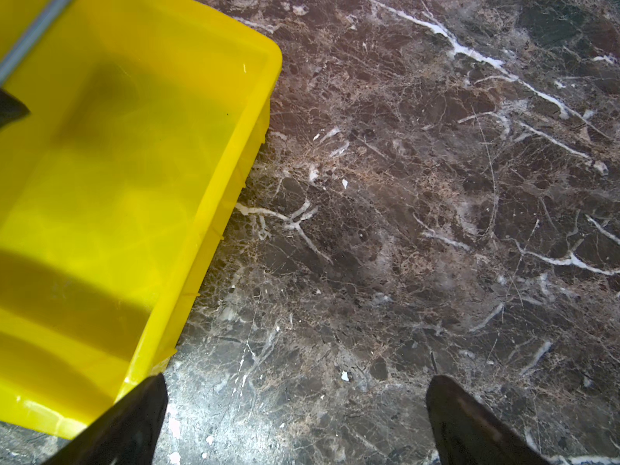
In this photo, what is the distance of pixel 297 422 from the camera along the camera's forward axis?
203mm

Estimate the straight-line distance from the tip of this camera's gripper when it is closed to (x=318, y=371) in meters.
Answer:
0.130

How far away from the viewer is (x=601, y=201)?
277 mm

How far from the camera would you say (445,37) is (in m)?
0.284

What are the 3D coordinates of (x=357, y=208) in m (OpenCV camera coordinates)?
(0.042, -0.020, 0.240)

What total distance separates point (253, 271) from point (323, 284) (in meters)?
0.061

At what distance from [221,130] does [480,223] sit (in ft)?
0.823

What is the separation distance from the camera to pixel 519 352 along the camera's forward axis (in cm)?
23.9

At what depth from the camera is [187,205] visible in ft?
0.698

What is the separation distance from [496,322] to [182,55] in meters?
0.329

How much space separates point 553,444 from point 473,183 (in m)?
0.218

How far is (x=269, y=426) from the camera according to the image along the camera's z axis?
19.9 cm

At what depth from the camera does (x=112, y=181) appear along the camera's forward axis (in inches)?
8.01

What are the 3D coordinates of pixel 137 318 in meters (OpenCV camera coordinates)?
(-0.135, 0.062, 0.194)

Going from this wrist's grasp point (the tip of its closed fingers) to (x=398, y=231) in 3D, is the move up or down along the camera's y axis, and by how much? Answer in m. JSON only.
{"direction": "up", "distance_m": 0.053}

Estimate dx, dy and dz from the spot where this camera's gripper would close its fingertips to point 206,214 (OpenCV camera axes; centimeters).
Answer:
(-5.4, -6.1, 5.1)

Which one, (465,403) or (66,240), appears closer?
(465,403)

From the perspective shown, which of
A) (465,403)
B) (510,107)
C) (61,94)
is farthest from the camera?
(510,107)

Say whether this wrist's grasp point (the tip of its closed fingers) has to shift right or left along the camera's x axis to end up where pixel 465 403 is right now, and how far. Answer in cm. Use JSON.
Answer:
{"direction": "right", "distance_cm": 5.1}

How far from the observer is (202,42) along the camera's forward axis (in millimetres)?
172

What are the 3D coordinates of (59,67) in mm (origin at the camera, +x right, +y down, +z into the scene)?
(-182, -112, 179)

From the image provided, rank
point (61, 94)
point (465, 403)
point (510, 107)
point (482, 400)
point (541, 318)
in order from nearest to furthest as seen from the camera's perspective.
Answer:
1. point (465, 403)
2. point (61, 94)
3. point (482, 400)
4. point (541, 318)
5. point (510, 107)

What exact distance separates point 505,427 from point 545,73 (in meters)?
0.360

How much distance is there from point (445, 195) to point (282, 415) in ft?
0.754

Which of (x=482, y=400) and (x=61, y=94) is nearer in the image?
(x=61, y=94)

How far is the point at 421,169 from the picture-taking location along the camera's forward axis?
0.836 feet

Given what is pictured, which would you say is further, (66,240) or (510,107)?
(510,107)
